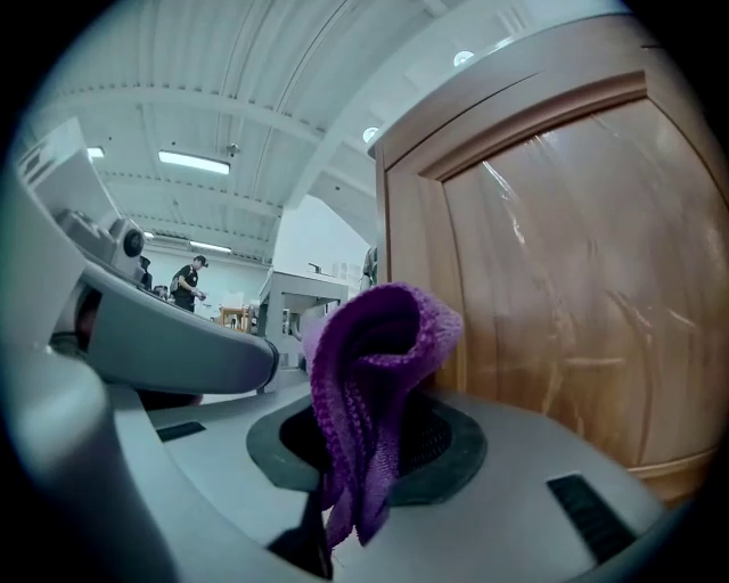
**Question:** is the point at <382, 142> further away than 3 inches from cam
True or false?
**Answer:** true

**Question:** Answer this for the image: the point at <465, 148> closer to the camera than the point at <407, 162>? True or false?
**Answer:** true

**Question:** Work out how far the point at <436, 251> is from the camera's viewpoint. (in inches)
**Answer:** I'd estimate 4.3 inches.

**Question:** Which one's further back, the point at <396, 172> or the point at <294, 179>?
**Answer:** The point at <294, 179>, I'd say.

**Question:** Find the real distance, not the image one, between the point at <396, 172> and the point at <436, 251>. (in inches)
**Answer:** It's about 3.9 inches.

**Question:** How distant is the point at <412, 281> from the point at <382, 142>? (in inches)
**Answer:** About 7.2 inches apart.

